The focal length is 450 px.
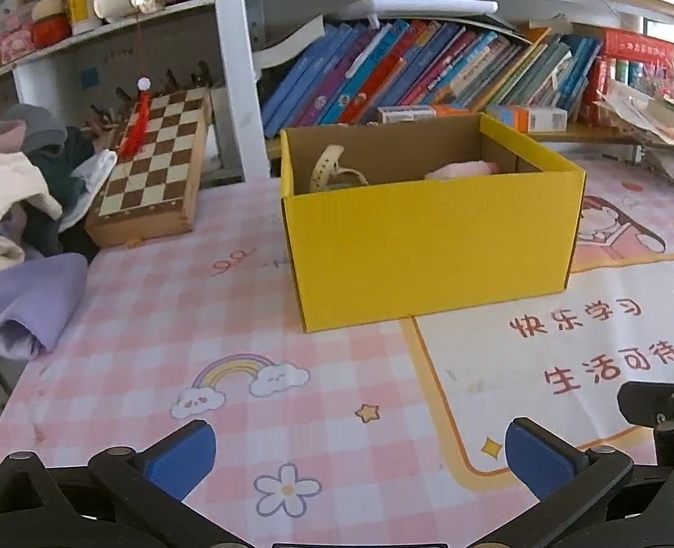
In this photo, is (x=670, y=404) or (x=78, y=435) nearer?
(x=670, y=404)

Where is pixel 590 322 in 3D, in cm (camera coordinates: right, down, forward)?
(21.5, 3.8, 33.6)

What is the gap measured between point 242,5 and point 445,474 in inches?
24.63

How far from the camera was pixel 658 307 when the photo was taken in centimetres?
34.2

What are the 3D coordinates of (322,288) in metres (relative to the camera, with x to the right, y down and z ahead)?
(-0.011, 0.011, 0.341)

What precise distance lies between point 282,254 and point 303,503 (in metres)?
0.29

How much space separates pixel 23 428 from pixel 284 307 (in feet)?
0.85

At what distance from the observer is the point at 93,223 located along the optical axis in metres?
0.52

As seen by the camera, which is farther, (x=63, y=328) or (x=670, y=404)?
(x=63, y=328)

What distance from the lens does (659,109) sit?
593 mm

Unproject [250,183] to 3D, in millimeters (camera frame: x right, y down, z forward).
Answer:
(-135, -141, 679)

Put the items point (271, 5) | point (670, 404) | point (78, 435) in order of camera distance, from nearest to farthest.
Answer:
point (670, 404), point (78, 435), point (271, 5)

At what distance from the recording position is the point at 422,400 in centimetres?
29.0

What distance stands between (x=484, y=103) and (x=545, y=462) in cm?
75.0

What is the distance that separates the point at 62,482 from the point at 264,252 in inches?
16.38

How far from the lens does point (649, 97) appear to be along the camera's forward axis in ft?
2.19

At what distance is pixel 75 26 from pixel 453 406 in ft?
2.55

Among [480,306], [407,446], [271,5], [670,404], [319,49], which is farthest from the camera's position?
[271,5]

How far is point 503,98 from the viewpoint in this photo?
0.73 metres

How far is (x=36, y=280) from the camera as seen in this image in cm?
39.0

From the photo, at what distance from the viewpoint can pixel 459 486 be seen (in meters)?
0.23

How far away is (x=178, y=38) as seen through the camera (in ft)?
2.65

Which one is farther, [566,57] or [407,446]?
[566,57]
